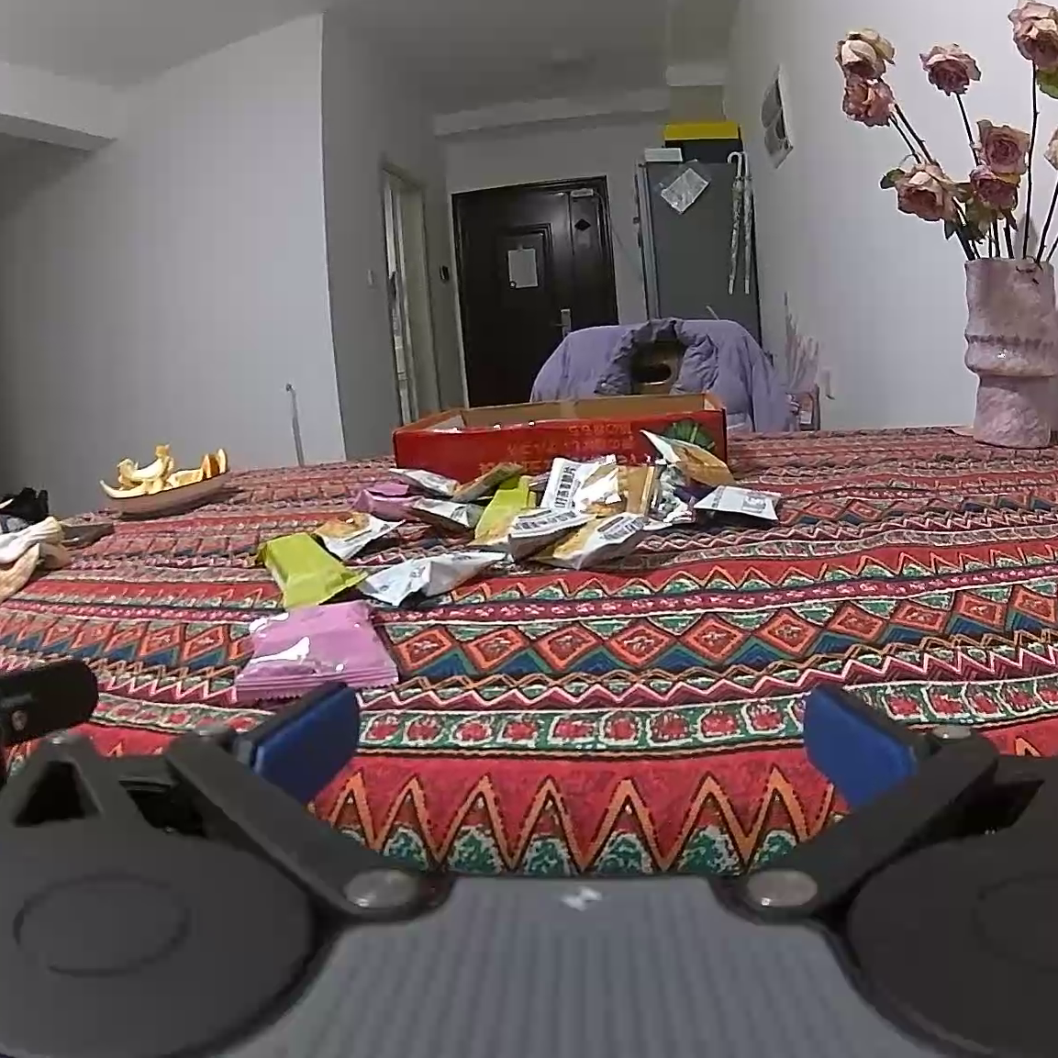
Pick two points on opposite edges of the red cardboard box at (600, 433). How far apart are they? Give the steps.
True span ≈ 32.3 cm
Opposite edges: (393, 449), (725, 424)
Span in pixels = √((725 - 393)² + (449 - 424)²) = 333 px
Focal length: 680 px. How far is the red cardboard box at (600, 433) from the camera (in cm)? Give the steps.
Depth = focal length × true span / span in pixels = 680 × 32.3 / 333 = 66.0 cm
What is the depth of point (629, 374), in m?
1.521
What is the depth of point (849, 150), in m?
1.530
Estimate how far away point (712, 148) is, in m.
3.036
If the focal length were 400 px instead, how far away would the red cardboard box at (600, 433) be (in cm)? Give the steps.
Depth = focal length × true span / span in pixels = 400 × 32.3 / 333 = 38.8 cm
